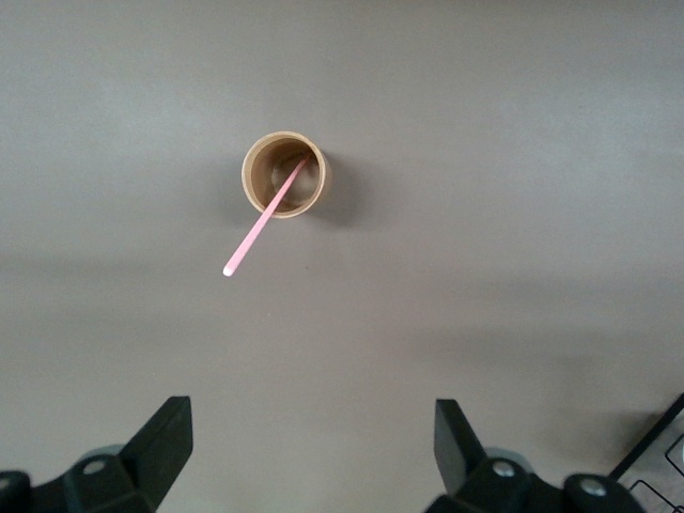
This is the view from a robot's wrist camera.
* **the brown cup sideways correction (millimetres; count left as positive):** 76
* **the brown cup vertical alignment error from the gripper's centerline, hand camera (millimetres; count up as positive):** 110
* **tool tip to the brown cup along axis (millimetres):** 305
